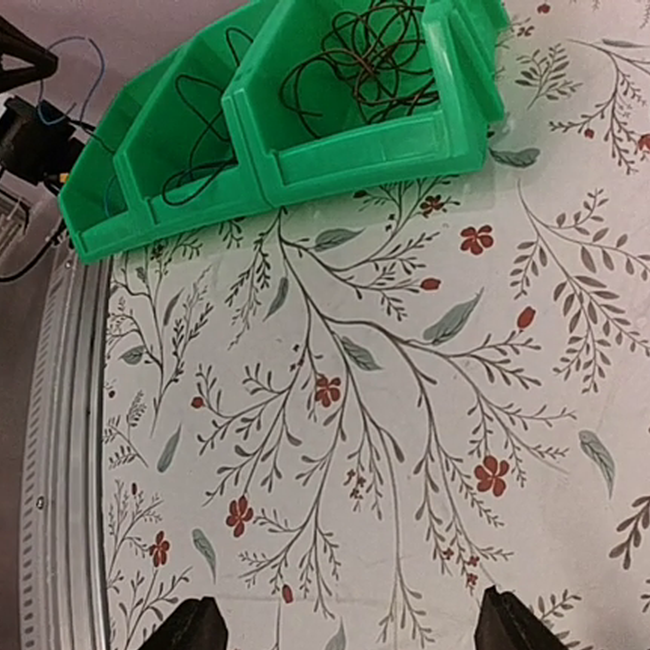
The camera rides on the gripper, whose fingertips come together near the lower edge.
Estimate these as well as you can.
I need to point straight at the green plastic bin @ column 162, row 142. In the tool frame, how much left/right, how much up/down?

Left: 12.8 cm, then up: 8.6 cm.

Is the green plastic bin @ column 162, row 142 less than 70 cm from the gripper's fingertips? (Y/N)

Y.

